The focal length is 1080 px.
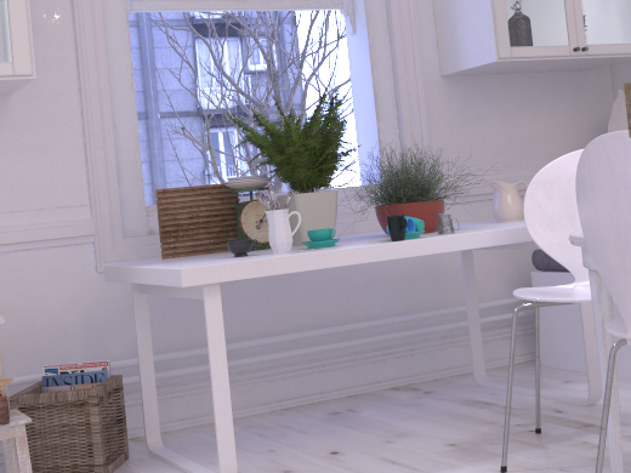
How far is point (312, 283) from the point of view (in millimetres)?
4226

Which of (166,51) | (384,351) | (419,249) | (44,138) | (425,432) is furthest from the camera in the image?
(166,51)

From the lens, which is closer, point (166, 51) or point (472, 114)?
point (472, 114)

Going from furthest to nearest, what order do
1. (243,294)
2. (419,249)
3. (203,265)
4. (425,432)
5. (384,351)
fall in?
(384,351), (243,294), (425,432), (419,249), (203,265)

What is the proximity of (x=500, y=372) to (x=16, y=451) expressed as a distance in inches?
83.4

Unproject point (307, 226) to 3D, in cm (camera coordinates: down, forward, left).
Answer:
(-4, 357, 3)

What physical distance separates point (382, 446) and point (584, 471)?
0.69 m

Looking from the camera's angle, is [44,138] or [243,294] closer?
[44,138]

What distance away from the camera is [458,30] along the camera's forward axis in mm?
4373

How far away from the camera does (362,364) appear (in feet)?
14.1

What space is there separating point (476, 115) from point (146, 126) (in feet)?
11.1

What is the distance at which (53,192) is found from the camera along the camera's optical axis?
12.4ft

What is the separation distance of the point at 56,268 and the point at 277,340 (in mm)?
868

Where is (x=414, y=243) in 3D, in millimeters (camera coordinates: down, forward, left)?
(19, 3248, -297)

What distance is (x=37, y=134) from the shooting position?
3.74 metres

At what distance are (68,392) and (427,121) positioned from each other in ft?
6.40

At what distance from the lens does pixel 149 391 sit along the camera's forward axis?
3.58 m

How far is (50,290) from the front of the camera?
12.3ft

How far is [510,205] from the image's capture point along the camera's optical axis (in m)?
3.88

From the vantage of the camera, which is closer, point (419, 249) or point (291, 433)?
point (419, 249)

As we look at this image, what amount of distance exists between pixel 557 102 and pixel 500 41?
0.74 metres

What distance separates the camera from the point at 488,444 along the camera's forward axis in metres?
3.24

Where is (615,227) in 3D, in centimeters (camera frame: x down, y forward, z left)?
(-2, 208, -58)
